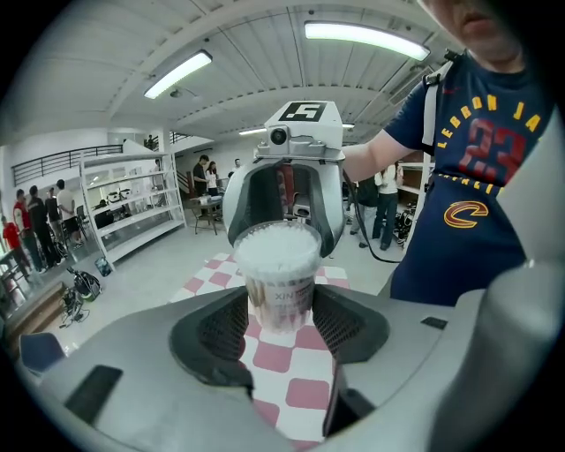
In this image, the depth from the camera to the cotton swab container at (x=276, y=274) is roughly 70 mm.
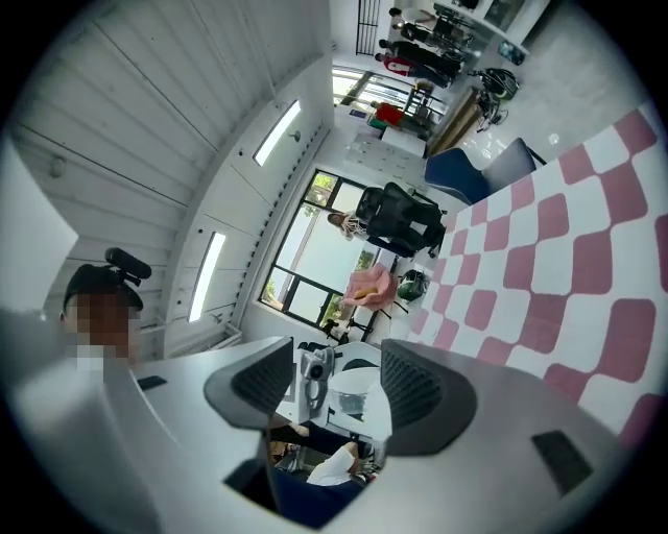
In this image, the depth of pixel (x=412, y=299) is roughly 1968 mm.
